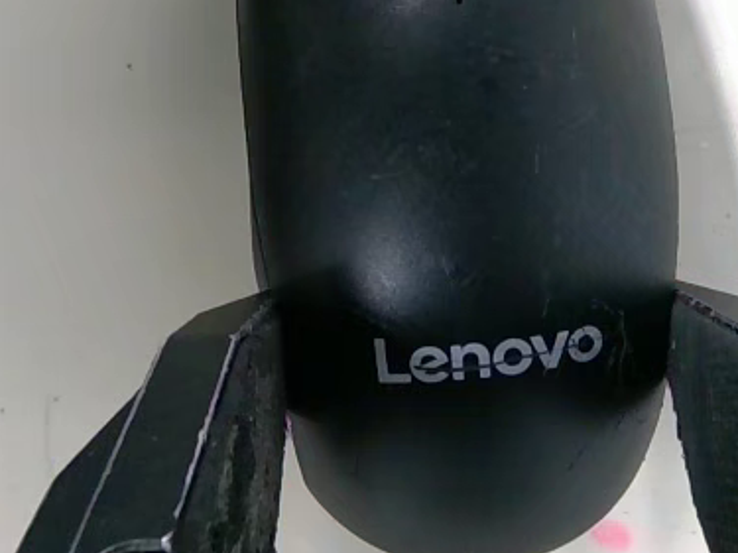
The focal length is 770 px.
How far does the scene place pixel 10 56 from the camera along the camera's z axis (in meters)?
0.125

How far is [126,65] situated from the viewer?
0.123 meters

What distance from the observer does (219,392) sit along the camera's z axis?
0.227 ft

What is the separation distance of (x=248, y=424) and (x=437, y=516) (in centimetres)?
2.8

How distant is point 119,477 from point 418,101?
5.1 cm

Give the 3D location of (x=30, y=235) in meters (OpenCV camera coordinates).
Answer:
(-0.054, -0.007, 0.123)

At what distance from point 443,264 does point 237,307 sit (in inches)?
0.99

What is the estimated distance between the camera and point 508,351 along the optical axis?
8.5 cm

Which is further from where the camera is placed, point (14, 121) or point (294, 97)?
point (14, 121)

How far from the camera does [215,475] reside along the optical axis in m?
0.065

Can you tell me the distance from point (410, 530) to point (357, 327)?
0.026 m

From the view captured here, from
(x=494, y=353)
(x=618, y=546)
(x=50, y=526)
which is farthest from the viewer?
(x=618, y=546)

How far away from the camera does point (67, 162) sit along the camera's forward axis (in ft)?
0.403

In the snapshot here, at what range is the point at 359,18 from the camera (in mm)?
91

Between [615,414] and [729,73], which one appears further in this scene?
[729,73]

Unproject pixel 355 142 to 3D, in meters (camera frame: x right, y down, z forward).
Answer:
(-0.002, -0.016, 0.089)

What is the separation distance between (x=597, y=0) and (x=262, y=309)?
0.185ft

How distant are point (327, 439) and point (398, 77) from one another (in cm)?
4.4

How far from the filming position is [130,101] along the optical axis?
12.2cm

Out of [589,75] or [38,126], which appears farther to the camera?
[38,126]

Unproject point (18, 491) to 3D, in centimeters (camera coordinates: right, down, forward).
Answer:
(-5.5, 3.4, 12.2)

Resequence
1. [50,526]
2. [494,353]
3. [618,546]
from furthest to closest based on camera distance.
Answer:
[618,546] → [494,353] → [50,526]

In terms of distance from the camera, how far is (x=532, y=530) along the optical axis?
9.2 centimetres
